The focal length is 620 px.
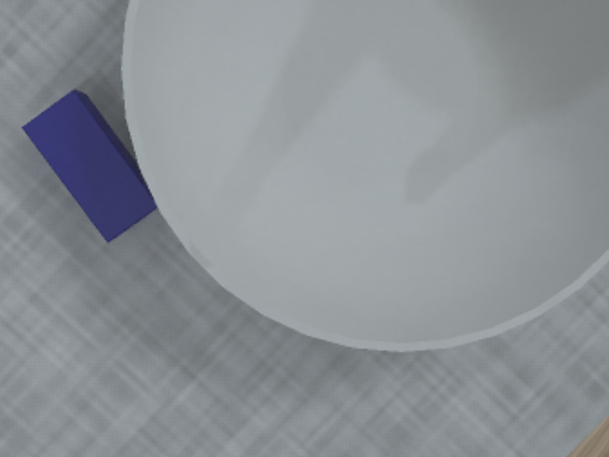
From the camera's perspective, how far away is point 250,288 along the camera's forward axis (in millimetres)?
210

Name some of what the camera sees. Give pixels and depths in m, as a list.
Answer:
- bowl [405,62]: 0.246 m
- block [93,163]: 0.222 m

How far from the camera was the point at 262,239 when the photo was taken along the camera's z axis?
0.23 metres

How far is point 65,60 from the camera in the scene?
235 millimetres

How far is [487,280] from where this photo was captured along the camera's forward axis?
0.23m

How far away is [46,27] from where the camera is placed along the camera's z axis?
0.23 meters

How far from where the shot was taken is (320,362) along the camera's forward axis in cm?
26.0
